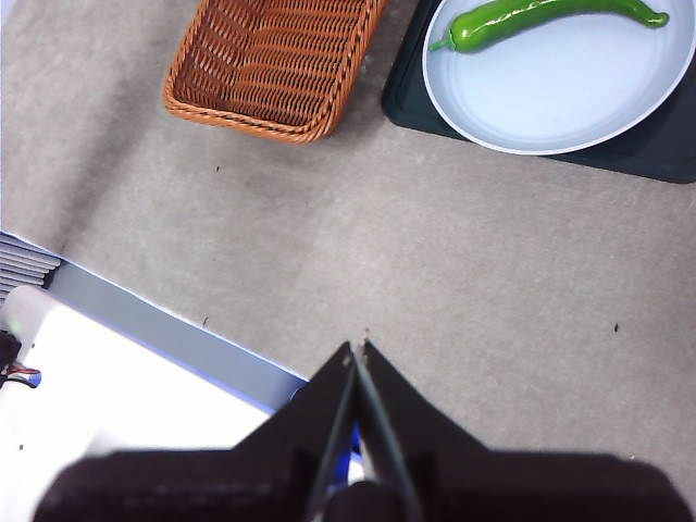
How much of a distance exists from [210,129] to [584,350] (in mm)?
416

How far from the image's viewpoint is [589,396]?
0.341m

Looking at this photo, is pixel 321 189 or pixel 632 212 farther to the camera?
pixel 321 189

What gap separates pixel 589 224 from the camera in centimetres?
36.9

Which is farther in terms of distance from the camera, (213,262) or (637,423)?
(213,262)

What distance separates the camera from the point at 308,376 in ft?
1.369

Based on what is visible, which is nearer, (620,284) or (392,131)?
(620,284)

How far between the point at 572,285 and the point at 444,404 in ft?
0.426

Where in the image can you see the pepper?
(544, 14)

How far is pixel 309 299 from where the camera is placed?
0.435 meters

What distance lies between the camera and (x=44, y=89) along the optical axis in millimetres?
648

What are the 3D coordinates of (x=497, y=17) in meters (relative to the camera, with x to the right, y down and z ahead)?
(0.113, -0.195, 0.397)

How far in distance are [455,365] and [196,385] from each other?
0.796 ft

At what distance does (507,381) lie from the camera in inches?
14.24

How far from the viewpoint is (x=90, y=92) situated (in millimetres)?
612

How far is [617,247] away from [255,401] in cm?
31.9

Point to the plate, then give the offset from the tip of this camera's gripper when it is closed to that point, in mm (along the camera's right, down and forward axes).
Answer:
(544,97), offset (150, -161, 274)

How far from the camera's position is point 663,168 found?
355mm

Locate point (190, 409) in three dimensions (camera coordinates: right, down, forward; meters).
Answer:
(-0.154, 0.140, 0.458)
